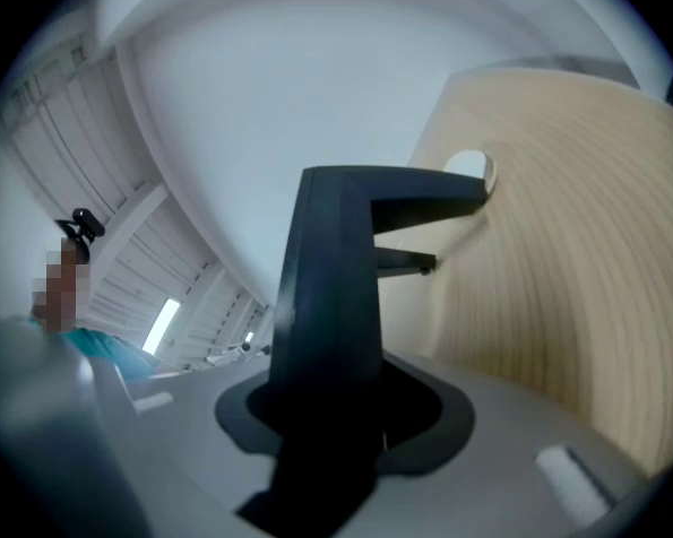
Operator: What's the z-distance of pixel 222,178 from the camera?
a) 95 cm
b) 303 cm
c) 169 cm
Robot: a
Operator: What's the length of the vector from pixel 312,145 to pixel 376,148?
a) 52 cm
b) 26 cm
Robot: b
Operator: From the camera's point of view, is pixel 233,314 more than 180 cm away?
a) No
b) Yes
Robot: b
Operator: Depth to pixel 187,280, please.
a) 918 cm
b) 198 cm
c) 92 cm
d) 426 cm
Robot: b
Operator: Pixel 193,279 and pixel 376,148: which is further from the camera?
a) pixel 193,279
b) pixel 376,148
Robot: a
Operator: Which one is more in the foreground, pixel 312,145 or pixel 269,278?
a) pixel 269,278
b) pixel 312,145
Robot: b
